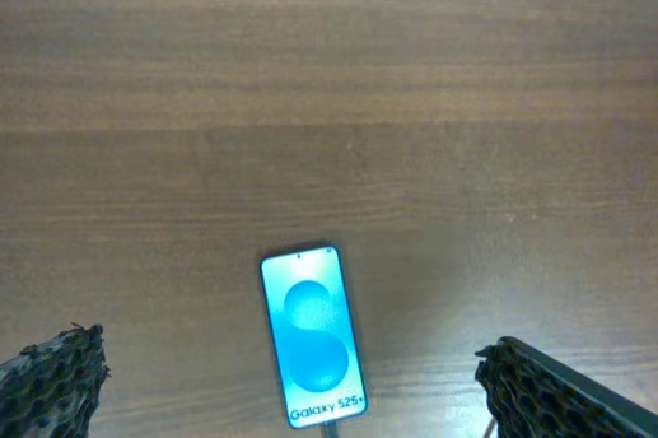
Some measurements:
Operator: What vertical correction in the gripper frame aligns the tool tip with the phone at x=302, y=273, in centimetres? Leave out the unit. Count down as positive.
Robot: 14.9
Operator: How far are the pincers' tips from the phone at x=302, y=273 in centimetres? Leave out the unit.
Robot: 29.0
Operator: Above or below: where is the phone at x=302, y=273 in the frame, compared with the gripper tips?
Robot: above
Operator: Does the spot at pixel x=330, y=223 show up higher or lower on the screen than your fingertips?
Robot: higher
